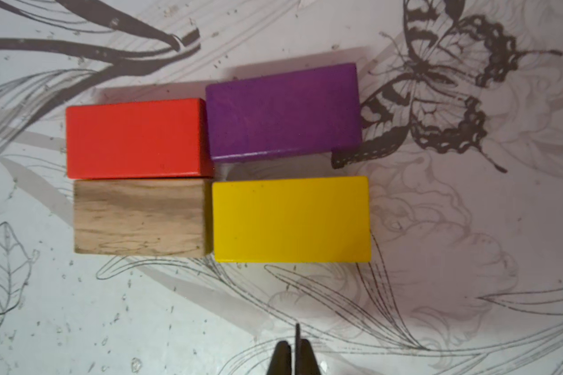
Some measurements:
Q1. If you cut the photo in half but wanted to keep the red block near (139, 139), which half would you throw away, right or left?
A1. right

Q2. Reading the picture like a line of English text, which of the yellow block near (291, 221) or the plain-wood block near (134, 217) would you reach last?
A2. the yellow block

Q3. A tool is carried from the yellow block near (291, 221) straight over to the plain-wood block near (134, 217). Does it head left or right in the picture?
A3. left

Q4. If a vertical crop line were drawn between the purple block near (294, 113) and the red block near (139, 139), which side, left or right, should you keep to retain the red block near (139, 139)?
A4. left

